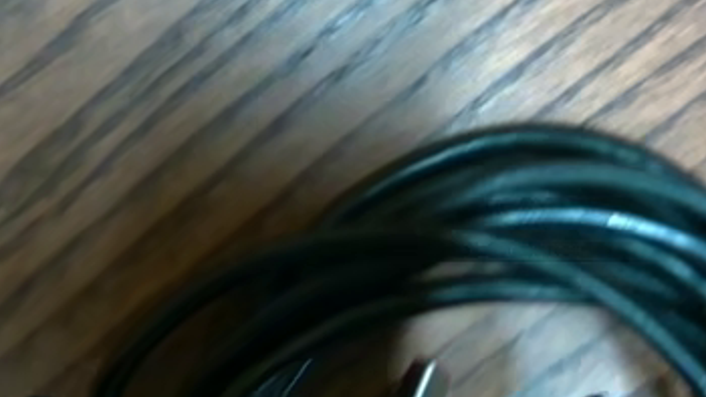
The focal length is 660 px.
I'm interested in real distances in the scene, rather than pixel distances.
The distance of the spot at [519, 47] from the spot at [255, 9] is about 4.2 cm.
In this image, the depth of the spot at [519, 47] is roughly 10.5 cm.
Measured in 3D, the distance from the spot at [356, 75] to the spot at [283, 232] is 2.7 cm.
